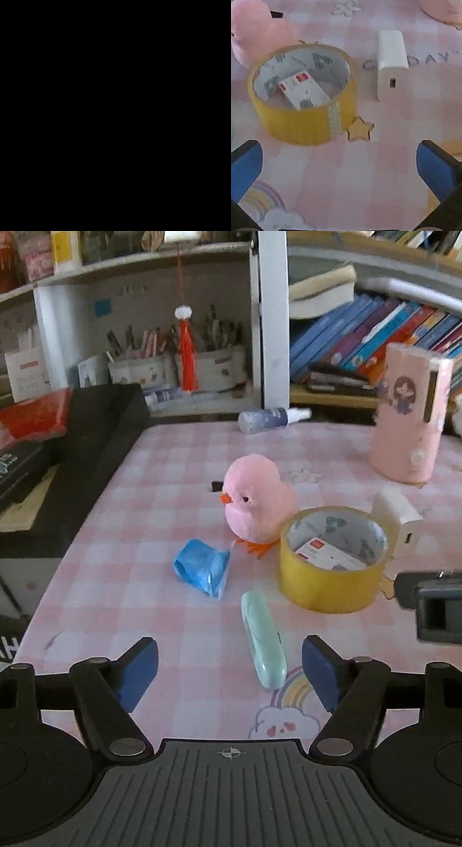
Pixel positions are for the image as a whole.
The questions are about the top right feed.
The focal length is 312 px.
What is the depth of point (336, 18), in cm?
38.3
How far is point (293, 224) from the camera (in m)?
0.201
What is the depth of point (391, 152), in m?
0.241
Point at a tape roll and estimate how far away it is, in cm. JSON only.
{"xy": [296, 126], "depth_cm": 23.6}
